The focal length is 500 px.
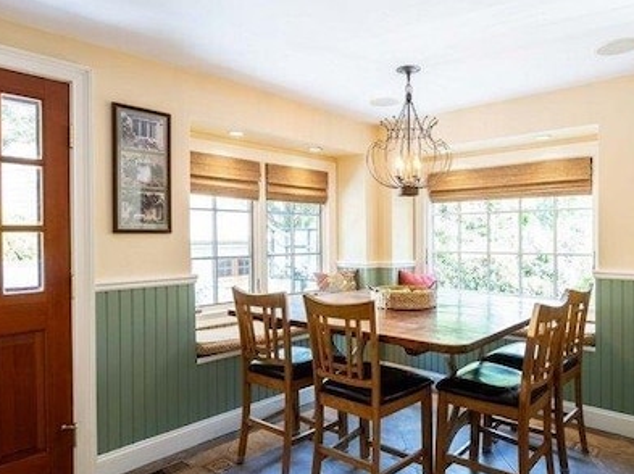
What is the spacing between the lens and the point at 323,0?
220 centimetres

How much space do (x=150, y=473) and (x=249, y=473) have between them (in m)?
0.54

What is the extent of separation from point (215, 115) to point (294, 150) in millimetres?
1130

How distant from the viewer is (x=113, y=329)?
2.76 metres

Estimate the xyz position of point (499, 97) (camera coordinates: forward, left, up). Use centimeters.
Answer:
(363, -134, 102)

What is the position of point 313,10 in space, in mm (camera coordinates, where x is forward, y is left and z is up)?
(2300, 11, 1034)

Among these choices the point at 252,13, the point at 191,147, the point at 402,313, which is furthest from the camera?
the point at 191,147

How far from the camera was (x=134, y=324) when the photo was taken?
2851 millimetres

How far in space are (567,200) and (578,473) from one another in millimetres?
1987

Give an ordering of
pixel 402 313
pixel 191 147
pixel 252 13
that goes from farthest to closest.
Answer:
pixel 191 147, pixel 402 313, pixel 252 13

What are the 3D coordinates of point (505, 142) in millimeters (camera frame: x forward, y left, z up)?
(3878, -1485, 740)

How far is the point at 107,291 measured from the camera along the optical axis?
2.74 m

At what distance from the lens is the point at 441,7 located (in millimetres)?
2248

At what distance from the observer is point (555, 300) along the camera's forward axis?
3783 mm

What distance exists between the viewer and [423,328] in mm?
2452

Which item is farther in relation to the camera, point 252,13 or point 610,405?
point 610,405

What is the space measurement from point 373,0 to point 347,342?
1527mm

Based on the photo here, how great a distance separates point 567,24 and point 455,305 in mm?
1678

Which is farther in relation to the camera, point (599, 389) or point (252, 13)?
point (599, 389)

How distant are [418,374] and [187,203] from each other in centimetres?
170

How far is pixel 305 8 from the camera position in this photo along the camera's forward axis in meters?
2.28

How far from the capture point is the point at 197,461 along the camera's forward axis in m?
2.89

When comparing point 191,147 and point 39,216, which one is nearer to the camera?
point 39,216
